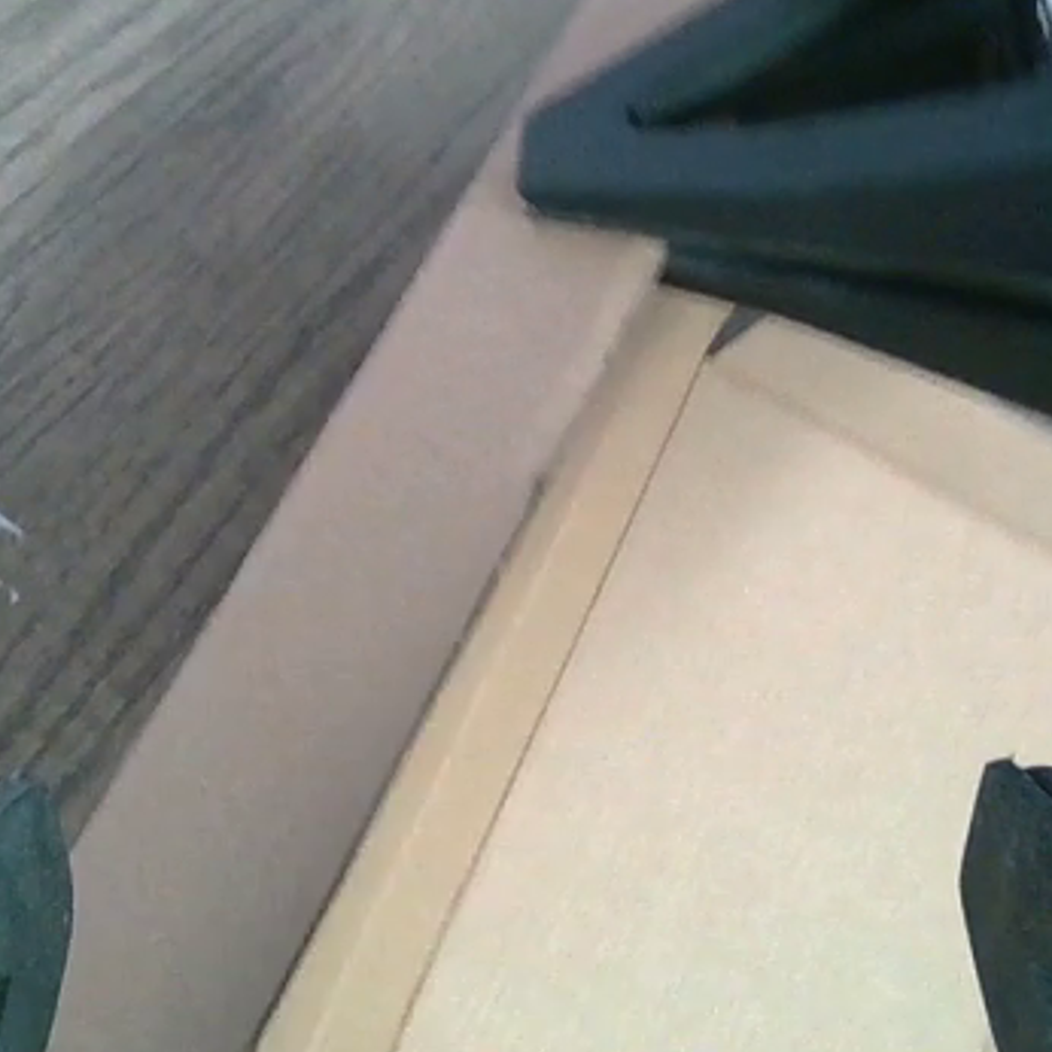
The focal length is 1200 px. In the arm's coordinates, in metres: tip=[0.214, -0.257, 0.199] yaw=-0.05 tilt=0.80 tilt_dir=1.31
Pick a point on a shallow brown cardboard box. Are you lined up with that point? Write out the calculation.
Shallow brown cardboard box: at (226, 831)
Where the gripper would land, going straight down: (345, 840)
Offset right in the image ≈ -0.023 m
Offset up in the image ≈ 0.001 m
Image right, in the arm's axes = (cos(yaw), sin(yaw)) = (cos(-0.05), sin(-0.05)) = (0.999, -0.050)
Image up, in the arm's axes = (-sin(yaw), cos(yaw)) = (0.050, 0.999)
Move = offset right * image right + offset up * image up = -0.023 * (0.999, -0.050) + 0.001 * (0.050, 0.999) = (-0.023, 0.002) m
Target = tip + move = (0.214, -0.257) + (-0.023, 0.002) = (0.191, -0.255) m
Length of the move = sqrt((-0.023)^2 + 0.002^2) = 0.023 m
Lined up (within 0.02 m)? 0.023 >= 0.02, so no
